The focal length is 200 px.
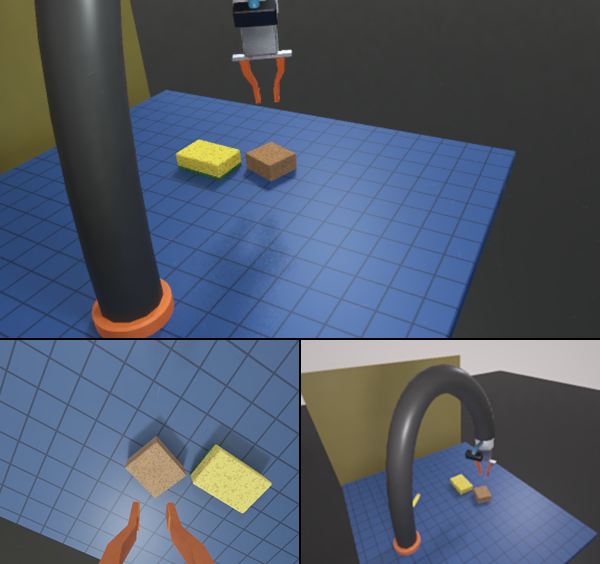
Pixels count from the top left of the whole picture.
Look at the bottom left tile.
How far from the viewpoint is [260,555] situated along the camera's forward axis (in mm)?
364

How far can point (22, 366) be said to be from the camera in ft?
0.848

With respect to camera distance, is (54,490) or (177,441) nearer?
(177,441)

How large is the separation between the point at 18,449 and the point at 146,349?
0.777 ft

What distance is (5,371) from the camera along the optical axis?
26.1 cm

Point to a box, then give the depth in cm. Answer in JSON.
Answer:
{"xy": [155, 467], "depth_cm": 27.2}

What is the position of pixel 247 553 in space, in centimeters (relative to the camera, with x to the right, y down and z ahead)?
(18.0, 18.6, 36.2)

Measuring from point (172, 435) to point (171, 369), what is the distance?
89 millimetres

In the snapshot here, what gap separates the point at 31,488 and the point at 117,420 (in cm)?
18.5

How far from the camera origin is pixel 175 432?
286mm

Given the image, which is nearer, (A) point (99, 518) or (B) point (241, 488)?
(B) point (241, 488)

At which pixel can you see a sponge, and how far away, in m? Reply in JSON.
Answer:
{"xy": [229, 478], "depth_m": 0.276}

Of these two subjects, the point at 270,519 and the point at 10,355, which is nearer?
the point at 10,355

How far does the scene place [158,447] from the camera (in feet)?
0.859

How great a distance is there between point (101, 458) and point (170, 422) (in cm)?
11.8

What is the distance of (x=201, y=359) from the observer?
0.252 meters

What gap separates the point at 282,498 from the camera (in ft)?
1.056

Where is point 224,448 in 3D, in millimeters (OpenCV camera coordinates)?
(112, -6, 293)

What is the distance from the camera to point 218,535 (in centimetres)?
34.9
